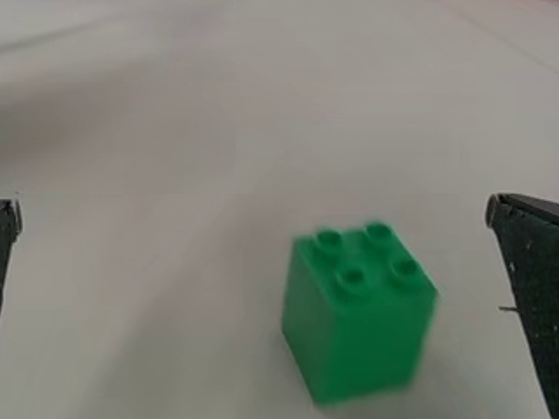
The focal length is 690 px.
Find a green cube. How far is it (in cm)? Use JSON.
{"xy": [362, 301], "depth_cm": 17.4}
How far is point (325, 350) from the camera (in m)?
0.18
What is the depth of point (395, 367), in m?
0.19
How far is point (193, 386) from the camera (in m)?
0.19
